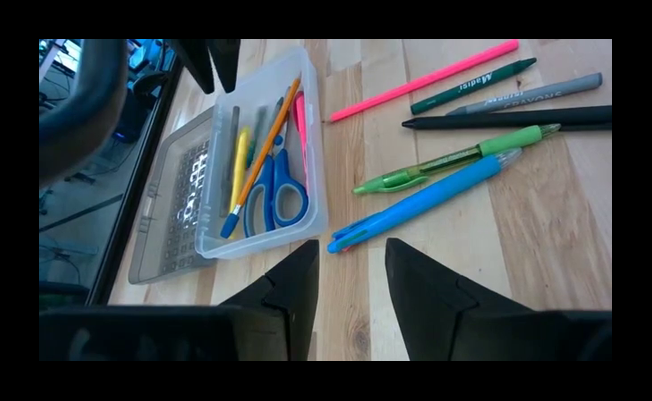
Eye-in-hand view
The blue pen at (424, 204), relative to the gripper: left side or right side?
That's right.
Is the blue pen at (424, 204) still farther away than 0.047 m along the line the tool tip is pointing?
Yes.
